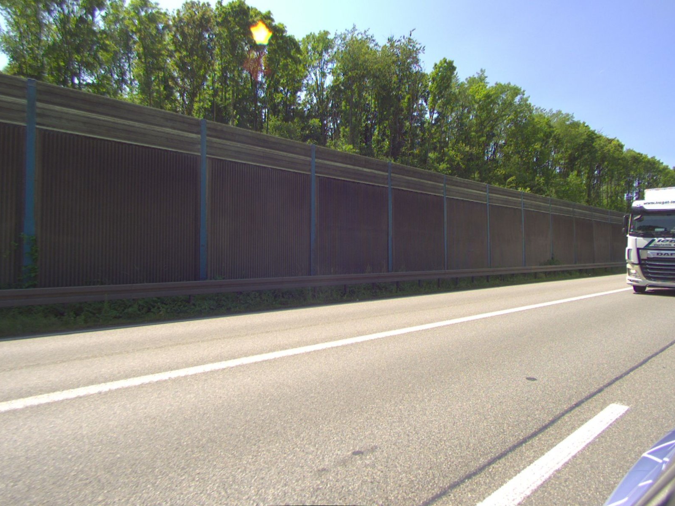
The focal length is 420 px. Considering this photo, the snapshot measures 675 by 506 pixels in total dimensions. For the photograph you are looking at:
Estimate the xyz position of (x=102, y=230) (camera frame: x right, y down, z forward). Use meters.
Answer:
(-5.62, -0.52, 9.77)

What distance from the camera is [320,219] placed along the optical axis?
47.3 ft

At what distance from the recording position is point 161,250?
10.7m

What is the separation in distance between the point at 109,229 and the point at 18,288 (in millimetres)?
2177

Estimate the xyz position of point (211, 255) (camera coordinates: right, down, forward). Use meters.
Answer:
(-3.57, 0.06, 11.71)

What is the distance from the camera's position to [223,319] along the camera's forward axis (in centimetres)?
898

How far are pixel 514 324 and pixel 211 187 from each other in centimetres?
842

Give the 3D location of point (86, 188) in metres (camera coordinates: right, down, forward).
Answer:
(-5.85, -1.44, 9.52)

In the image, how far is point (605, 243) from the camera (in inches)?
1341

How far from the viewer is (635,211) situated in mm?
16098

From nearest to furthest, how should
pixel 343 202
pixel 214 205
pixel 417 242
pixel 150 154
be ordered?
pixel 150 154
pixel 214 205
pixel 343 202
pixel 417 242

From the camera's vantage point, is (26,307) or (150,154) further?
(150,154)

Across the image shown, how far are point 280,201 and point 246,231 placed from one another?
156cm

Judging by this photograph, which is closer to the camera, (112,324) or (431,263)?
(112,324)

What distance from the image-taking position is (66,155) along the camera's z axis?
926 centimetres

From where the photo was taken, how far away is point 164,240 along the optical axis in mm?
10744

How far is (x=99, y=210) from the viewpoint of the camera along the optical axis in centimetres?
972

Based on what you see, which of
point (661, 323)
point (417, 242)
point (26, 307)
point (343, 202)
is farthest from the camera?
point (417, 242)

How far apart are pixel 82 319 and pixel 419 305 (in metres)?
8.06

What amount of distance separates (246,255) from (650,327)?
9.87 metres

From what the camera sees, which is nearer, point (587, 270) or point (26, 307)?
point (26, 307)

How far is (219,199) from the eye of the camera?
1189cm

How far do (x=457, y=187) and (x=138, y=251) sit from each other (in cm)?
1515
